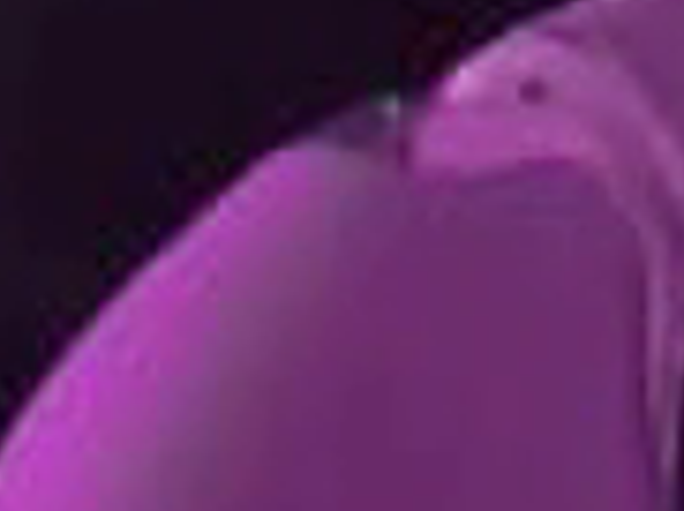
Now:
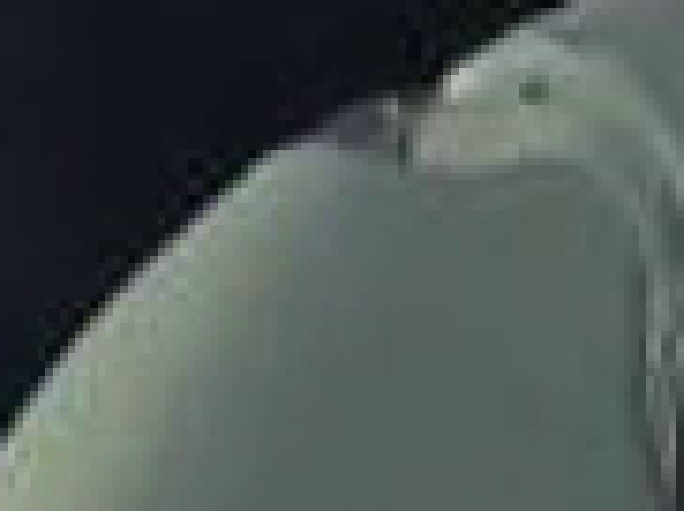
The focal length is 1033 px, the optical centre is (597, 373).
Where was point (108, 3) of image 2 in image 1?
[129, 47]
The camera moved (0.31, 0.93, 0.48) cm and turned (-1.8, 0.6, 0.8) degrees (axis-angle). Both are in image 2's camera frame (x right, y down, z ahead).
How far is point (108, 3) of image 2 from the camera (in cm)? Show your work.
In image 1: (129, 47)
Lens distortion: too large to triangulate
Depth: about 96.8 cm
